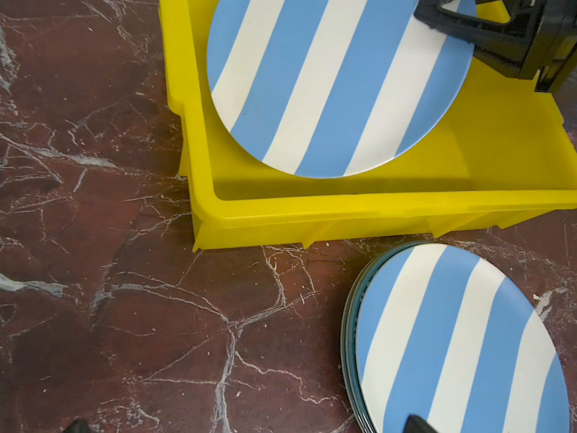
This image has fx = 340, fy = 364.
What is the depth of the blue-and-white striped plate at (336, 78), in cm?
25.4
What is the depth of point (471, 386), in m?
0.299
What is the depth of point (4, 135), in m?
0.277
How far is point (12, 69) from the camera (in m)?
0.297
